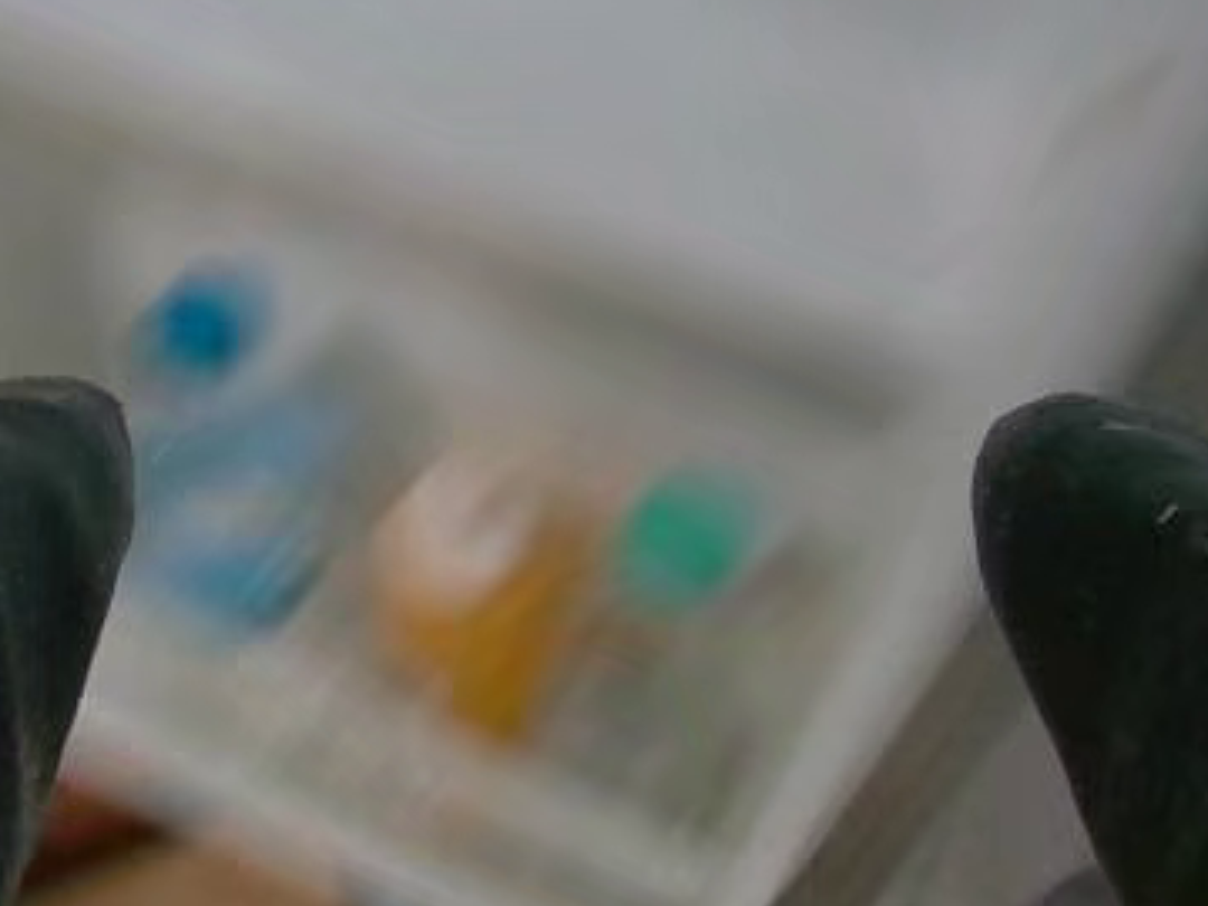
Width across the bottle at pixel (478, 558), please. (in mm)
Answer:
Roughly 64 mm.
